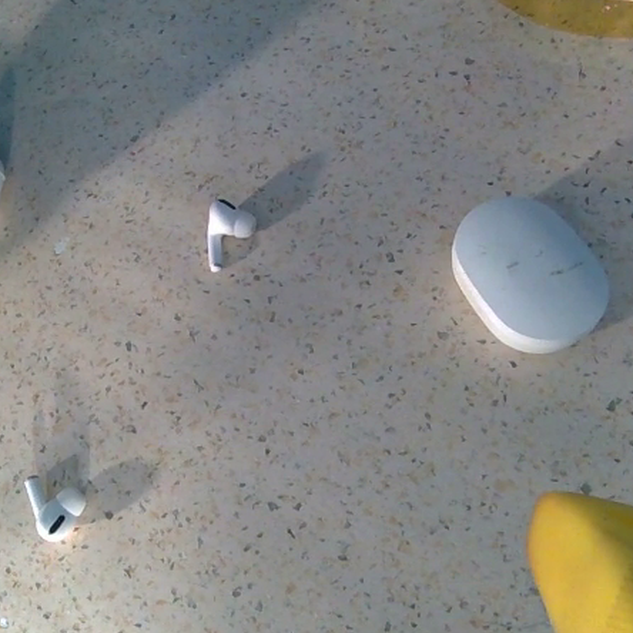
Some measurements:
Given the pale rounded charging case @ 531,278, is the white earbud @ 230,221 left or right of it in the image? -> left
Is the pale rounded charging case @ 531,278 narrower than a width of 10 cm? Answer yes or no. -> yes
